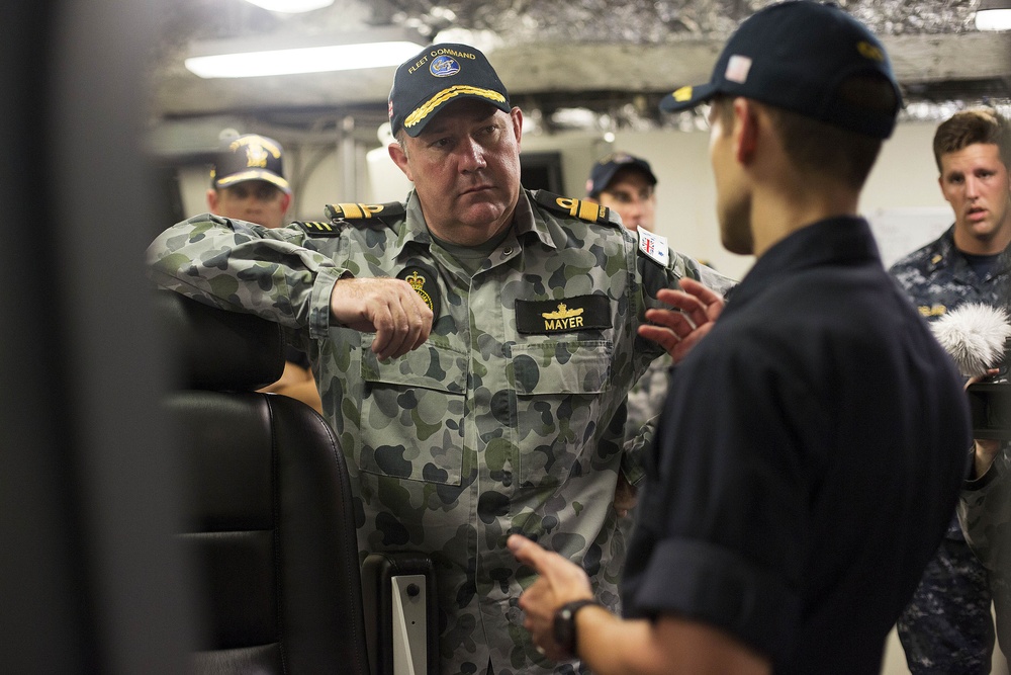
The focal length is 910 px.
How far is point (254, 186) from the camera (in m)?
2.592
